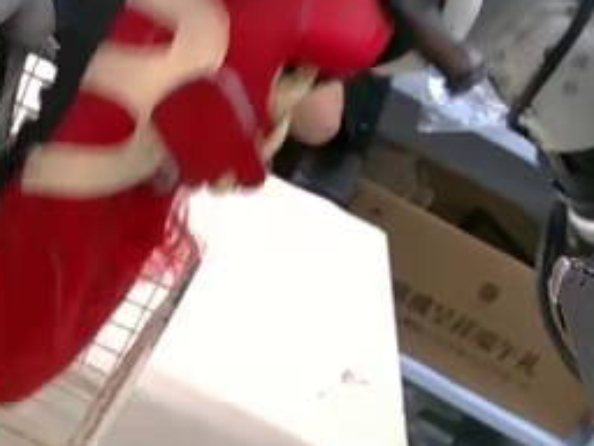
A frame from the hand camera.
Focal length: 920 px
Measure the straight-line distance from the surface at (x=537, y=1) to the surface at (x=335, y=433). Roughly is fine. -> 250 mm
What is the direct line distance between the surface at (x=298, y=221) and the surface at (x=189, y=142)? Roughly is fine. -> 505 mm
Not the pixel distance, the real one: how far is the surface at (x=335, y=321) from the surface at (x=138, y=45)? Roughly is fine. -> 418 mm
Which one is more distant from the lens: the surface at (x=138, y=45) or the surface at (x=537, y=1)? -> the surface at (x=537, y=1)
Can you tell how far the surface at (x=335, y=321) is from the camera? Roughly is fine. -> 613 mm
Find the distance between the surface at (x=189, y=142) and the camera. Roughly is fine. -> 218 mm
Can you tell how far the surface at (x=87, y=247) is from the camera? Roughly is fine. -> 231 mm
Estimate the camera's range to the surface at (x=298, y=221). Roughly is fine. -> 723 mm
